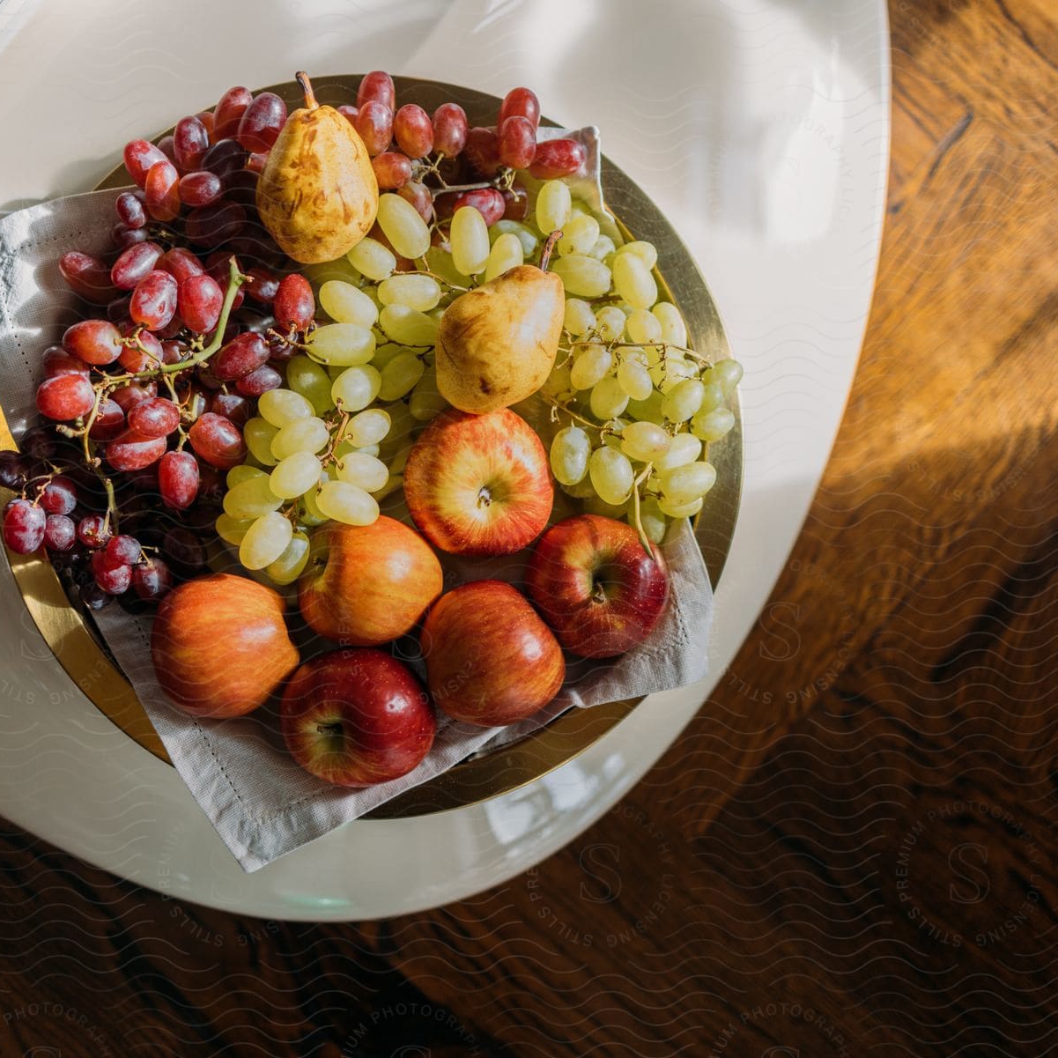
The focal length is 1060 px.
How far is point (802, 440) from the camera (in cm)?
58.1
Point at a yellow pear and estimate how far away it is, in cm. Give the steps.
Position in the image: (316, 184)
Edge pixels: (304, 73), (316, 263)
Size in the image = √((316 − 304)² + (263 − 73)²) = 190 px
True size ≈ 8.4 cm
Distance from the camera = focal length × true size / size in the image = 1060 × 8.4 / 190 = 46.9 cm
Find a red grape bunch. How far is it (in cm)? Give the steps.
Position in the image: (156, 364)
Edge pixels: (85, 602), (247, 92)
Size in the image = √((247 − 85)² + (602 − 92)²) = 535 px
True size ≈ 25.3 cm
Distance from the camera = focal length × true size / size in the image = 1060 × 25.3 / 535 = 50.1 cm
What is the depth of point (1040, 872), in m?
0.701
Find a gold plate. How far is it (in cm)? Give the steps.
Position in the image: (570, 722)
Edge pixels: (145, 747), (703, 284)
Size in the image = √((703 − 145)² + (747 − 284)²) = 725 px
True size ≈ 37.0 cm
Distance from the camera = focal length × true size / size in the image = 1060 × 37.0 / 725 = 54.1 cm
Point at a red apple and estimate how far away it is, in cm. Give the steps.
Position in the image: (356, 717)
Edge pixels: (280, 705), (432, 731)
Size in the image = √((432 − 280)² + (731 − 705)²) = 154 px
True size ≈ 7.4 cm
Distance from the camera = focal length × true size / size in the image = 1060 × 7.4 / 154 = 50.9 cm
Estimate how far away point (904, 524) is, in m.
0.719
